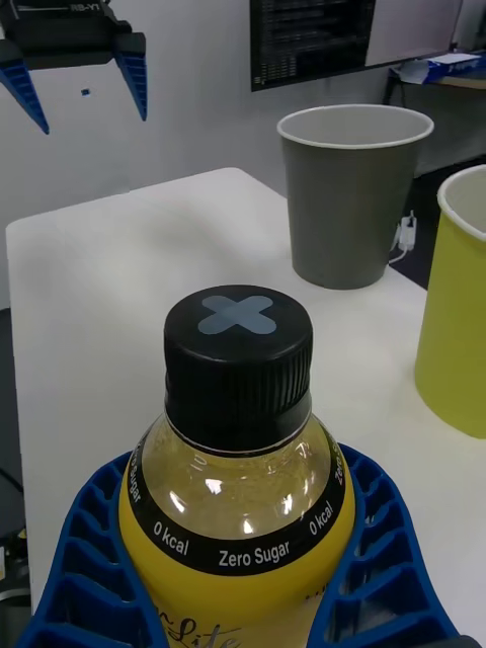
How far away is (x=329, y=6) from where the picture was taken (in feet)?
4.887

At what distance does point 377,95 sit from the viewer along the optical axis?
2202 millimetres

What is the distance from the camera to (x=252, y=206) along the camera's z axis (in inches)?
35.29

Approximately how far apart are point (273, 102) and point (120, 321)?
69.22 inches

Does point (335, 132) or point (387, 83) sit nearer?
point (335, 132)

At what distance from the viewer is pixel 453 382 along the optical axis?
400 mm

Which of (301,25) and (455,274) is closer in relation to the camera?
(455,274)

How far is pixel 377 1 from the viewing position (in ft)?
5.178

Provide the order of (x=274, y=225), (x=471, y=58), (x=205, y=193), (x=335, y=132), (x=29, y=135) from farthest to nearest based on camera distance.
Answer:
(x=471, y=58)
(x=29, y=135)
(x=205, y=193)
(x=274, y=225)
(x=335, y=132)

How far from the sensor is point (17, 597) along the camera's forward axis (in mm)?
696

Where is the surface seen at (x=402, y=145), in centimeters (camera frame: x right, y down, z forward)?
(19.5, -21.8, 47.2)

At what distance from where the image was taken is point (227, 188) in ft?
3.226

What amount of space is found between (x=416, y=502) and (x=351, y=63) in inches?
73.08

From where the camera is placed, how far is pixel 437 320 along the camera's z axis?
39.0 cm

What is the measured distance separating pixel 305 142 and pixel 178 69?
148.3cm

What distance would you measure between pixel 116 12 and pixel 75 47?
1.340 m

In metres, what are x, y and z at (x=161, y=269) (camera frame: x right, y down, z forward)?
(-0.140, -0.104, 0.720)

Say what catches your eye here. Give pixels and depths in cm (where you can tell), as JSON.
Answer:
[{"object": "gray cup", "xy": [353, 192], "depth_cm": 51.3}, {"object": "bottle", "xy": [237, 476]}]
